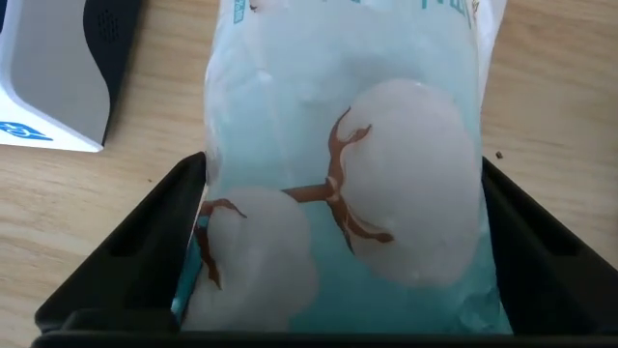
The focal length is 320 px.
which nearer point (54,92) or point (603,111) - Point (54,92).
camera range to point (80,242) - 14.8 cm.
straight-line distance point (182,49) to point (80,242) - 10.5 cm.
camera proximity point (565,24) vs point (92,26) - Point (92,26).
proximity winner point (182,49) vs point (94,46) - Point (94,46).
